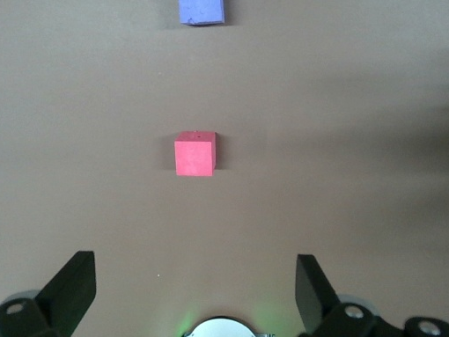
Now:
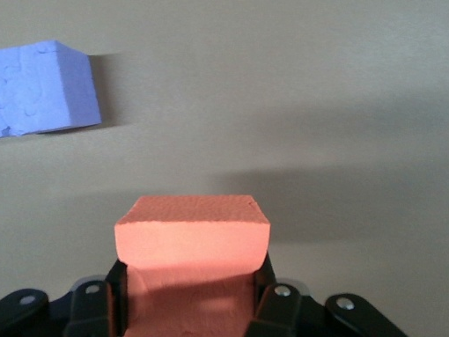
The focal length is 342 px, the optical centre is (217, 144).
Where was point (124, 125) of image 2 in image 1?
[236, 25]
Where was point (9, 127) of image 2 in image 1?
[191, 18]
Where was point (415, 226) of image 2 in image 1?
[382, 97]
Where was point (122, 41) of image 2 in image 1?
out of view
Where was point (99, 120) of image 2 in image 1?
[224, 21]
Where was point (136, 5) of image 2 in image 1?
out of view
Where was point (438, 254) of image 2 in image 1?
[391, 114]
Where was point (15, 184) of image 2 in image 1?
[173, 52]
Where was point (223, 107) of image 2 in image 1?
[290, 21]
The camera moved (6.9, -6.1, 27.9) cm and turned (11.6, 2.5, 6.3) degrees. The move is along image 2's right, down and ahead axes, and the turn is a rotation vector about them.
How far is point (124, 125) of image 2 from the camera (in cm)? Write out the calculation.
Same point in image 1: (236, 25)
Lens distortion: small
Corrected for the turn = (236, 25) rotated by (-11.6, -2.5, -6.3) degrees = (212, 98)
Disparity in x = 212 - 124 = 88 px
Pixels from centre = 212 - 217 = -5 px
Depth = (focal length · move right - pixels from centre · move ahead) / disparity = (342 · 6.9 - (-5) · 27.9) / 88 = (2359.8 - (-139.5)) / 88 = 2499.3 / 88 = 28.4 cm
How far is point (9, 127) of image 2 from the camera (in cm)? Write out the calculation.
Same point in image 1: (191, 18)
Lens distortion: small
Corrected for the turn = (191, 18) rotated by (-11.6, -2.5, -6.3) degrees = (168, 96)
Disparity in x = 168 - 9 = 159 px
Pixels from centre = 168 - 217 = -49 px
Depth = (focal length · move right - pixels from centre · move ahead) / disparity = (342 · 6.9 - (-49) · 27.9) / 159 = (2359.8 - (-1367.1)) / 159 = 3726.9 / 159 = 23.4 cm
